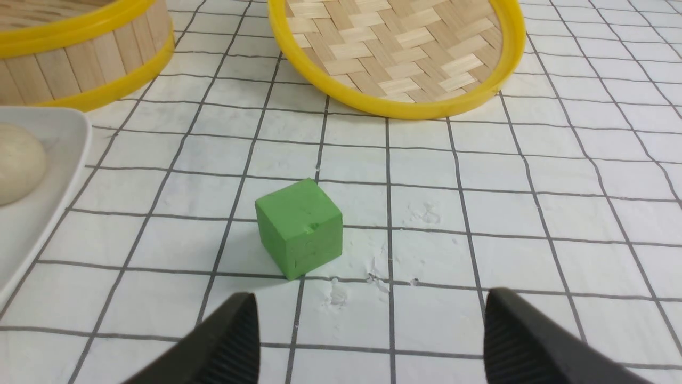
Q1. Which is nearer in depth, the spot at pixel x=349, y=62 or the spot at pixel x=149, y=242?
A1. The spot at pixel x=149, y=242.

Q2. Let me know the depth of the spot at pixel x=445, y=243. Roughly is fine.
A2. 284 millimetres.

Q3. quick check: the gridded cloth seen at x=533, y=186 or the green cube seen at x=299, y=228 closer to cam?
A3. The green cube.

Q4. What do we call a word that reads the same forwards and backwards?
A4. A word that reads the same both ways is called a palindrome.

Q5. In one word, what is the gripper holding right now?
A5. Nothing

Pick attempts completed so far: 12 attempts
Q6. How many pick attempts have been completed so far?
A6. 12 attempts

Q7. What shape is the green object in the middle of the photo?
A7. The green object is shaped like a cube.

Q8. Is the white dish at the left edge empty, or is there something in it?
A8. Something is in it

